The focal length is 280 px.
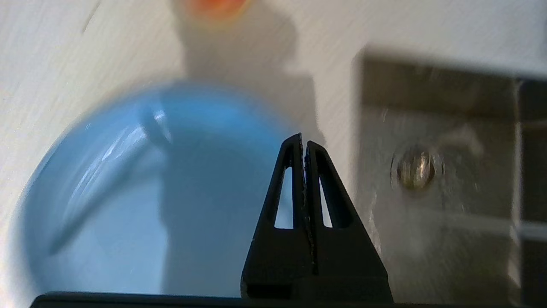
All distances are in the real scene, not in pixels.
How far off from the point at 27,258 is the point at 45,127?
9.4 centimetres

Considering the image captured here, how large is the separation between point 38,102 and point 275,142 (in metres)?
0.189

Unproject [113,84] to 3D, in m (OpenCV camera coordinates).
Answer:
(-0.132, -0.061, 0.228)

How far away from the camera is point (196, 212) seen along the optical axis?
23.5cm

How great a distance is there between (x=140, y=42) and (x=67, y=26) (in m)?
0.058

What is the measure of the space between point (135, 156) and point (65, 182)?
0.051 metres

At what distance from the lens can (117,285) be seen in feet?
0.683

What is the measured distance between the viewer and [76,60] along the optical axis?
225 mm

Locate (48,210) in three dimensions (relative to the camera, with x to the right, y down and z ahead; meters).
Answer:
(-0.163, 0.038, 0.199)

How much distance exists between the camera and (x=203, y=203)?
238 mm

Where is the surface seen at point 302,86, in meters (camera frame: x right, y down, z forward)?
(0.026, -0.066, 0.259)

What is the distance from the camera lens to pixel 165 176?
0.764 feet

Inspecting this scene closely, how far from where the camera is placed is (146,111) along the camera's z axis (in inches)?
9.09

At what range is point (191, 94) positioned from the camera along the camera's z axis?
0.239m

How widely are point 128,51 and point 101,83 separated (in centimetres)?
3.6

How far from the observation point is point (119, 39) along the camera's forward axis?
0.771 feet

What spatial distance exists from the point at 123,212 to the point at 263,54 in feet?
0.590

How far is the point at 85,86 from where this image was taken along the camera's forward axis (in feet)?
0.731
